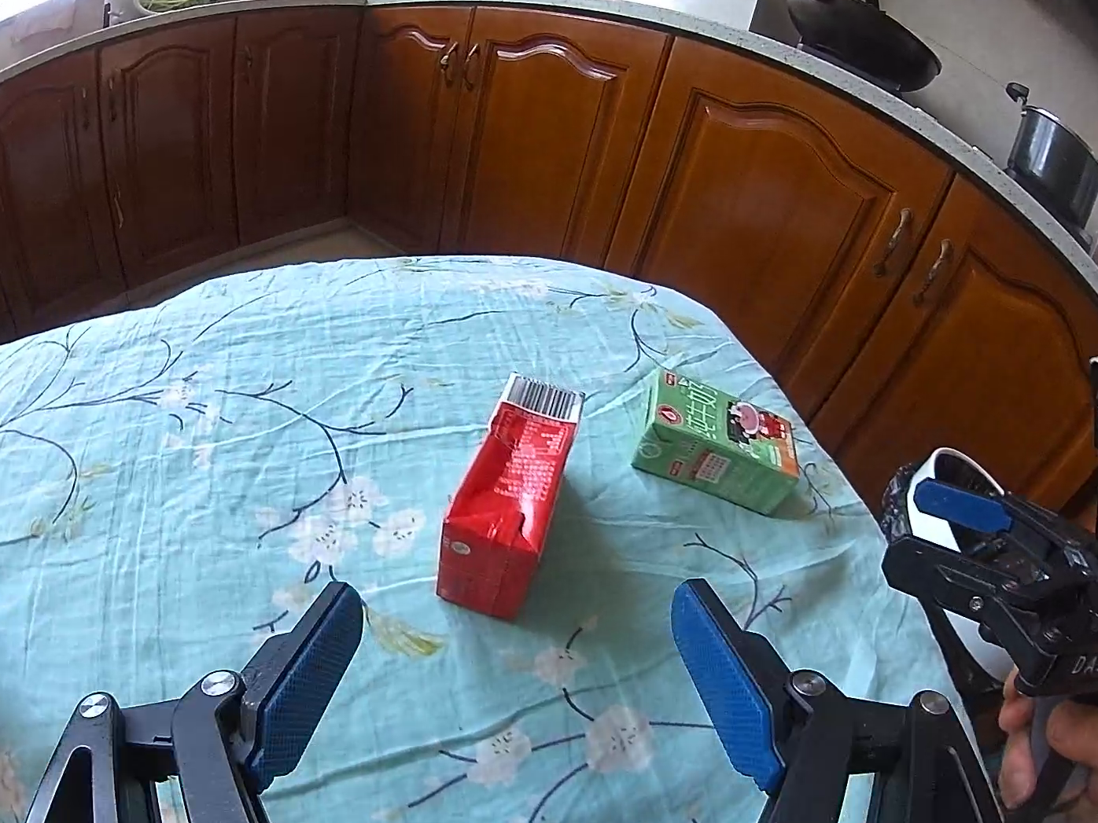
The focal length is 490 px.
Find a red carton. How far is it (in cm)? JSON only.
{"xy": [509, 500], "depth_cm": 14.7}
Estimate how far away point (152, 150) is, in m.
0.718
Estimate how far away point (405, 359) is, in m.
0.249
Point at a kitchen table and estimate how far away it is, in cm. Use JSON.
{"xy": [143, 429], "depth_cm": 18.4}
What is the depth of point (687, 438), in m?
0.209
